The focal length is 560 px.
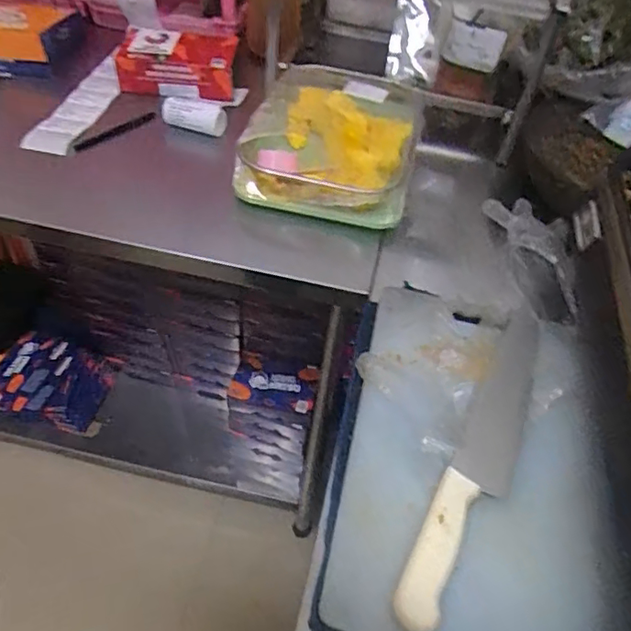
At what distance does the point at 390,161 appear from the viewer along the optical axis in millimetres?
737

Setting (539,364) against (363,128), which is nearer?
(539,364)

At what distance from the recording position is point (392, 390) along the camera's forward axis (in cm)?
51.7

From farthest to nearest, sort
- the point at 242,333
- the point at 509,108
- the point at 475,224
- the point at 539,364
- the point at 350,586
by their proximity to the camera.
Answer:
the point at 242,333
the point at 475,224
the point at 509,108
the point at 539,364
the point at 350,586

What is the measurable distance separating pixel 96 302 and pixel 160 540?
0.61m

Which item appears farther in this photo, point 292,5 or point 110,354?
point 110,354

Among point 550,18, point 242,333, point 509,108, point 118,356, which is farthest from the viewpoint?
point 118,356

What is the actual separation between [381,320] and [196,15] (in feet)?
2.64

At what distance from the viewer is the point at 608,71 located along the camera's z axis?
30.95 inches

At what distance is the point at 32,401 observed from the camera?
1.32m

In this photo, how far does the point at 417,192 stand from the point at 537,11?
336 millimetres

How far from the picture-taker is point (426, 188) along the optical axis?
3.320 ft

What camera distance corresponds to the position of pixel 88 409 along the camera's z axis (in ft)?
4.79

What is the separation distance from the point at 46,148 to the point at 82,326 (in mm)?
655

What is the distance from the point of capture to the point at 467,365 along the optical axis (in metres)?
0.54

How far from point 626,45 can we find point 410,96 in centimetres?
34.2

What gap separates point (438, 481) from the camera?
0.47 meters

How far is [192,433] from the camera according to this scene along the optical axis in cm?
161.1

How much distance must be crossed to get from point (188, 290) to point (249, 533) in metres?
0.63

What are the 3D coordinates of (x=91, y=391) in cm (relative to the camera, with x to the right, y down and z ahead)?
(-58.6, 19.8, 144.8)

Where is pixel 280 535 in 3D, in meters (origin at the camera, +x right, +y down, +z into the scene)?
(-0.085, 0.530, 1.338)

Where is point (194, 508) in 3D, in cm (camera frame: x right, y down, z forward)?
(-30.0, 48.0, 137.8)
